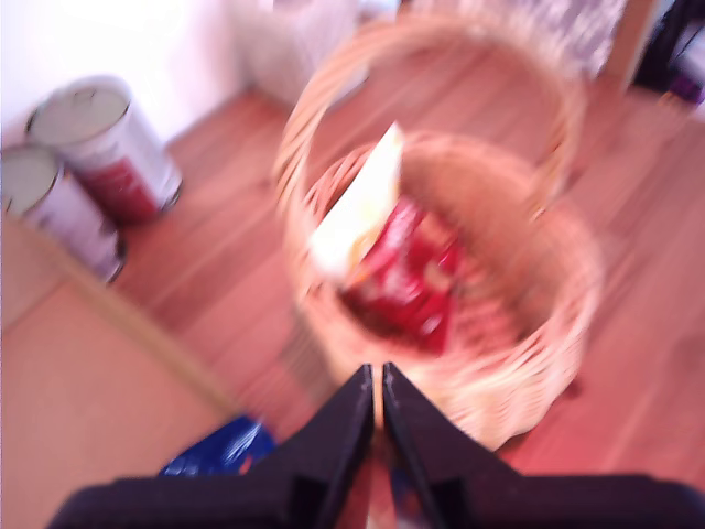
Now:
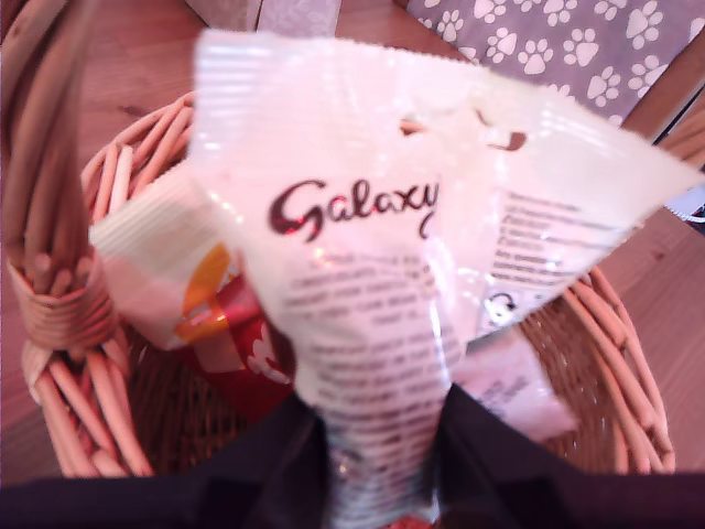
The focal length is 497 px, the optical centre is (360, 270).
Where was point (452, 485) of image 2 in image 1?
on the gripper
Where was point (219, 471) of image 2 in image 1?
on the gripper
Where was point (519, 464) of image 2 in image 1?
on the gripper
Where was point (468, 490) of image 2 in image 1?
on the gripper
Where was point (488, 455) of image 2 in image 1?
on the gripper
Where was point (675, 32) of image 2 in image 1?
out of view
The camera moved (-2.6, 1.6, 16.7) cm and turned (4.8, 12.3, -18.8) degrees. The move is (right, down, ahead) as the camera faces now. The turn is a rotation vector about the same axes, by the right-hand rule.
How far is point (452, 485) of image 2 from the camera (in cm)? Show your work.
Same point in image 1: it moves with the camera, so can't triangulate
Depth ≈ 9.8 cm
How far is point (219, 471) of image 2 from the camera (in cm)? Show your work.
Same point in image 1: it moves with the camera, so can't triangulate
Depth ≈ 7.7 cm
